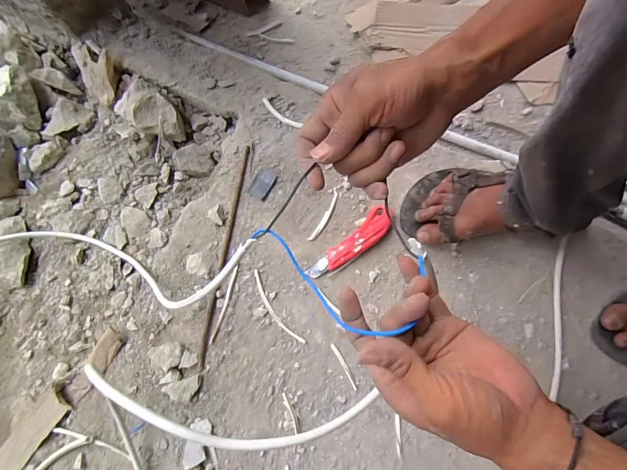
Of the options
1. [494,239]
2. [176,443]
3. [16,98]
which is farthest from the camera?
[16,98]

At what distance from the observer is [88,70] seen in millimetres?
608

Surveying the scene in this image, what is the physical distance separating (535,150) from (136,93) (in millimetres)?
588

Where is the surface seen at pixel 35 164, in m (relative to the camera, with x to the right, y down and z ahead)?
(-0.486, -0.124, 0.605)

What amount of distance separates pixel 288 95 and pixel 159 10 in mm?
374

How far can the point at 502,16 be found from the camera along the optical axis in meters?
0.269

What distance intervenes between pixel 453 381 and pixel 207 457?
40.8 cm

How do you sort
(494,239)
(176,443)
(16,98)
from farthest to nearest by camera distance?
(16,98) > (494,239) > (176,443)

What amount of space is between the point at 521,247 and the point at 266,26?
2.119 ft

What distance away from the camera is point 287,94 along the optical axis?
24.41 inches

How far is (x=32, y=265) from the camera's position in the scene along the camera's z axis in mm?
558

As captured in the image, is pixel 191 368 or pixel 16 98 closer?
pixel 191 368

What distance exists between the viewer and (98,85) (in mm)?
609

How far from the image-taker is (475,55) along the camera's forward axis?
271 millimetres

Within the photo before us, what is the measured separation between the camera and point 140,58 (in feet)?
2.009

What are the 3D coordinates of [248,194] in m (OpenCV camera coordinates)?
(-0.108, -0.068, 0.571)

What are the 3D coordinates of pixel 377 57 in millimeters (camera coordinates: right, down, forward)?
(126, -347, 675)

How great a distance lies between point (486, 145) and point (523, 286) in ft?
0.849

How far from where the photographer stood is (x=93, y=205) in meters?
0.581

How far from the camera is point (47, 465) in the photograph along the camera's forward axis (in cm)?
48.6

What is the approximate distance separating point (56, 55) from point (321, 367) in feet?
2.345

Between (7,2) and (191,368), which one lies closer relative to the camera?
(191,368)

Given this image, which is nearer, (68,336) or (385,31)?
(68,336)
